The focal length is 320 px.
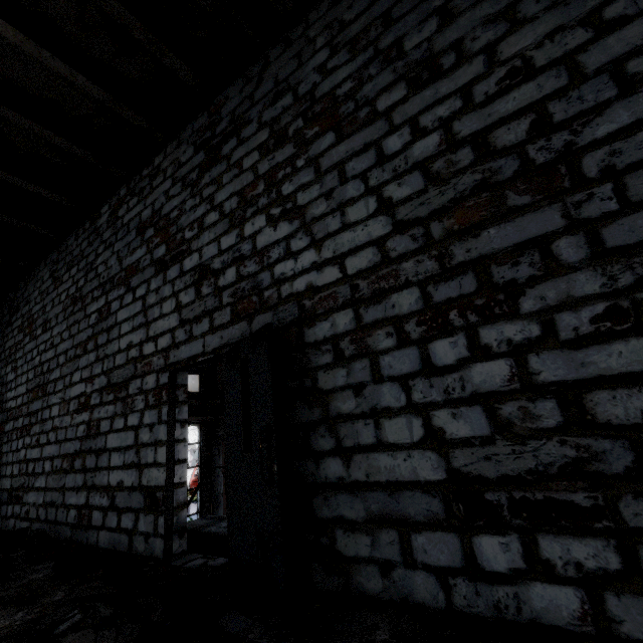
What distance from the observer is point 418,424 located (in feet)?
7.84

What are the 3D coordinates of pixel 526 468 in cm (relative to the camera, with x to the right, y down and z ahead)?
(127, 91, 198)

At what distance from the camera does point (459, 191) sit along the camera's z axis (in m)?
2.56

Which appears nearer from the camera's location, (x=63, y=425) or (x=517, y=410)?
(x=517, y=410)

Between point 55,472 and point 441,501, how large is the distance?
666 cm

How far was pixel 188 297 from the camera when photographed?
441 cm

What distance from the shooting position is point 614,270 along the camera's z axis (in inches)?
76.0

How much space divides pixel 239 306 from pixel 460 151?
2686mm

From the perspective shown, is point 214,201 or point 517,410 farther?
point 214,201

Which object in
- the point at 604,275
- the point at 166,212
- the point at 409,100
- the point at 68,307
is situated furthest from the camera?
the point at 68,307

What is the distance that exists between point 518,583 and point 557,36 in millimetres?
3725

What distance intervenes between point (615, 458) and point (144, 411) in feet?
16.2

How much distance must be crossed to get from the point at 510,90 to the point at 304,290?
2333 millimetres

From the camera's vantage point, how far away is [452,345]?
7.76ft

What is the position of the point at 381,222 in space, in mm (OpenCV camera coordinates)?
(542, -897, 2914)

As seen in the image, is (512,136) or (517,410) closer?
(517,410)

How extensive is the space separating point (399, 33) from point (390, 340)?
3.10 meters

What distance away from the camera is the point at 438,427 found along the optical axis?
2.31m

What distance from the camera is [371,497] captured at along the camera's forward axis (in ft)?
8.14

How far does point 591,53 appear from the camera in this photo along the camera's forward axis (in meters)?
2.23

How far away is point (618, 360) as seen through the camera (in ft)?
6.05

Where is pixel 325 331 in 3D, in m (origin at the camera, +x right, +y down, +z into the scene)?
(0.03, 0.09, 3.03)

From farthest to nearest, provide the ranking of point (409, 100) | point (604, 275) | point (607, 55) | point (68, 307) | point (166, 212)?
point (68, 307), point (166, 212), point (409, 100), point (607, 55), point (604, 275)
